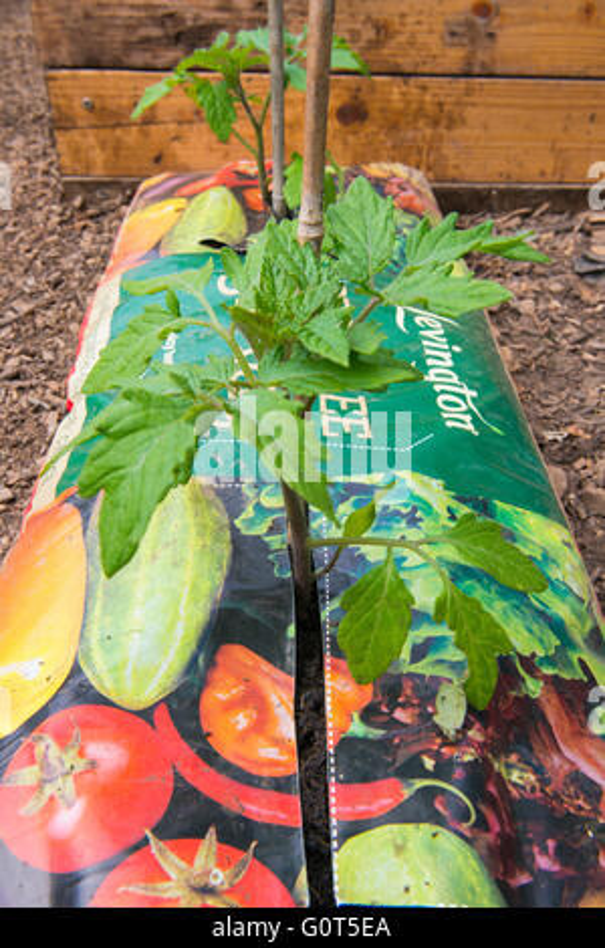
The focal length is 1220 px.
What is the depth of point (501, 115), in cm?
180.2
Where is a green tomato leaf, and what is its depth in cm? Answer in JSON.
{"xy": [138, 466], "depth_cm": 71.5}
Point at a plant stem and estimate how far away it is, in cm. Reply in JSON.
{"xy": [259, 144], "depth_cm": 131.9}
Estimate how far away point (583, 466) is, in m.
1.439
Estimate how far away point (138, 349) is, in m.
0.826
